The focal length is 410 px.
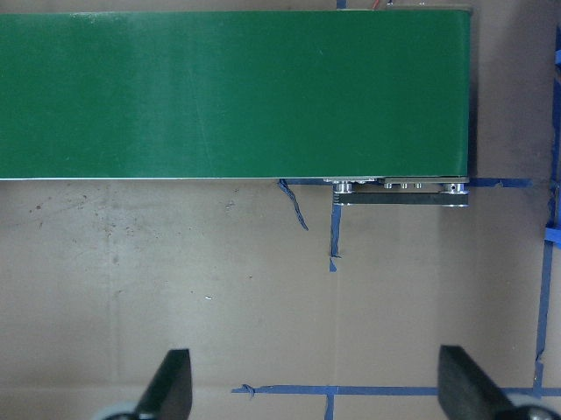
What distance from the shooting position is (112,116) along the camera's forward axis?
1.228 ft

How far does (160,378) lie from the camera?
0.406ft

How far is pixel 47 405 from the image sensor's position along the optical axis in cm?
47.0

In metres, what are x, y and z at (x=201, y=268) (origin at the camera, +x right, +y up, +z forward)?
(-0.091, -0.065, 0.456)

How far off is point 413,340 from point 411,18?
1.103 feet

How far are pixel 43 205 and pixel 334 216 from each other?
32.2 cm

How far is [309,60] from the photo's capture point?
37.1 cm

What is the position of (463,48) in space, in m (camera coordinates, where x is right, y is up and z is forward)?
(0.164, 0.147, 0.369)

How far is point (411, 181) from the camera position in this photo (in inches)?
14.73

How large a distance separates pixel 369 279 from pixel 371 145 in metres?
0.160

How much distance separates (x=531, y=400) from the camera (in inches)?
18.36

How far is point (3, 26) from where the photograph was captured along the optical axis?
369mm

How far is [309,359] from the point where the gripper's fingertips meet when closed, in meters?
0.324

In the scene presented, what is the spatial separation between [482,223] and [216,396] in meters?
0.359

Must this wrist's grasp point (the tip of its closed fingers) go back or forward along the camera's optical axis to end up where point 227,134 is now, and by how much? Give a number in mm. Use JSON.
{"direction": "forward", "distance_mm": 215}

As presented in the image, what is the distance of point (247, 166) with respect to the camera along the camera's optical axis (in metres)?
0.376

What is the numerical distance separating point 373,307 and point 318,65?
0.267 metres

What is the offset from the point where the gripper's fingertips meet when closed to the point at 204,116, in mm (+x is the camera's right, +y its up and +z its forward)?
(-83, 143, 214)

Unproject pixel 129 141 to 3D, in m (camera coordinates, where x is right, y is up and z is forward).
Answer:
(-0.141, 0.063, 0.375)

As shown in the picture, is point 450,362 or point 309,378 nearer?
point 450,362

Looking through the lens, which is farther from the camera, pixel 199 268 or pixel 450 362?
pixel 199 268

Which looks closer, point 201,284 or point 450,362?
point 450,362

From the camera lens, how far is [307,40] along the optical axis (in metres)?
0.369

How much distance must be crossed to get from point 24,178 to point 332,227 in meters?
0.307

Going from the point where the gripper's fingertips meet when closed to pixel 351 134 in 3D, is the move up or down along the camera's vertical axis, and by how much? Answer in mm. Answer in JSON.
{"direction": "up", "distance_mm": 127}
